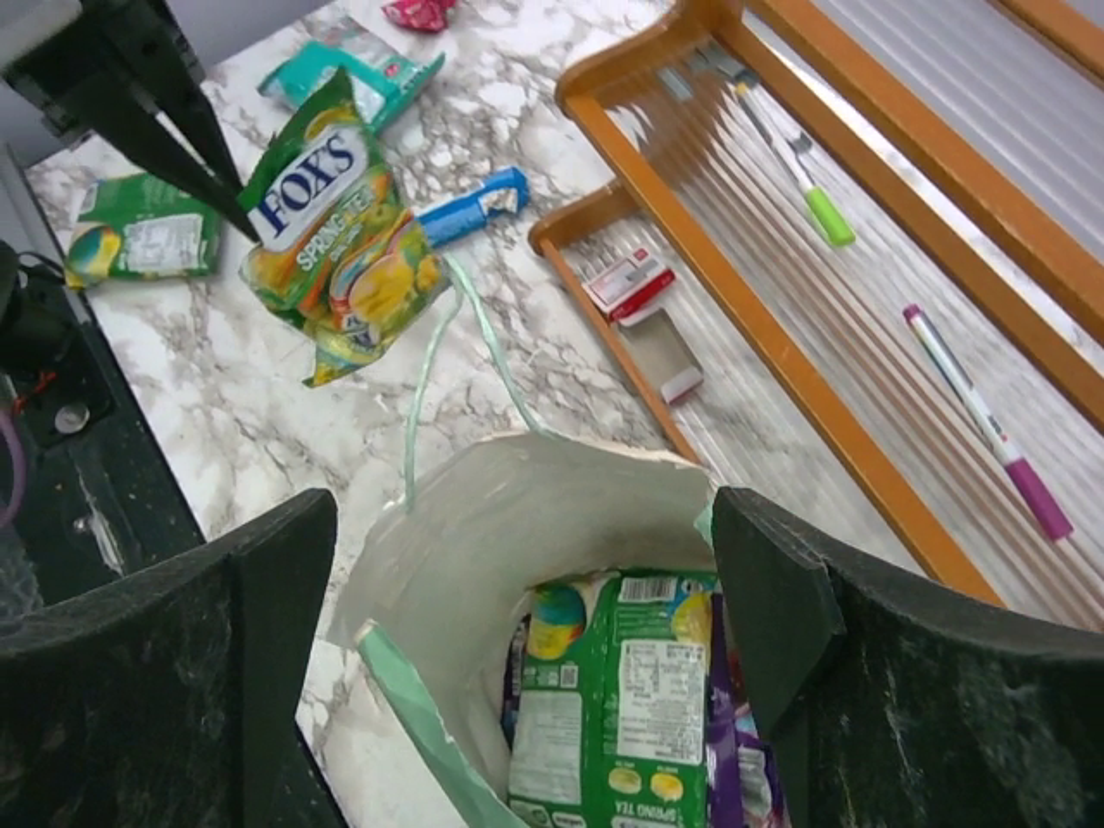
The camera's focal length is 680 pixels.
Q1. For my lab report, what is the width of the small red-and-white box? Use a full sentence.
A1. The breadth of the small red-and-white box is about 44 mm.

Q2. What length does the small red-and-white box have? Use a full sentence.
A2. Measured end to end, the small red-and-white box is approximately 67 mm.

Q3. distance the teal packet near (388, 78) and the small red-and-white box near (623, 288)
Use a full sentence.
A3. As the crow flies, the teal packet near (388, 78) to the small red-and-white box near (623, 288) is 340 mm.

Q4. How far from the camera would you say the teal packet near (388, 78) is? Use a full sentence.
A4. The estimated depth of the teal packet near (388, 78) from the camera is 674 mm.

Q5. Range to the small red-and-white box? Use a full sentence.
A5. Seen from the camera, the small red-and-white box lies at a depth of 566 mm.

